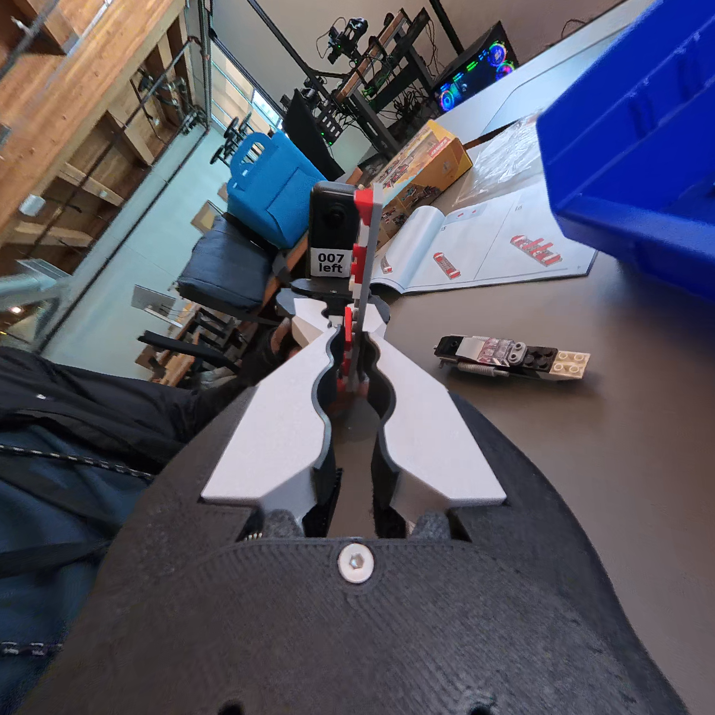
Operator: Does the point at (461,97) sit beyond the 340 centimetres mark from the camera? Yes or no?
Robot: No
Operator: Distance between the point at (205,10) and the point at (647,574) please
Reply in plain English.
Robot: The vector from the point at (205,10) to the point at (647,574) has a length of 358.7 centimetres.
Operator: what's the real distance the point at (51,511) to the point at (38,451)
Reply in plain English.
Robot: Going straight from the point at (51,511) to the point at (38,451) covers 5.4 centimetres.
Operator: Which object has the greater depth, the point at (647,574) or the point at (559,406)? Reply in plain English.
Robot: In this photo, of the point at (647,574) and the point at (559,406), the more distant one is the point at (559,406).
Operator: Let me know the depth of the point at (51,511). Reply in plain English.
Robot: The point at (51,511) sits 22.7 centimetres from the camera.
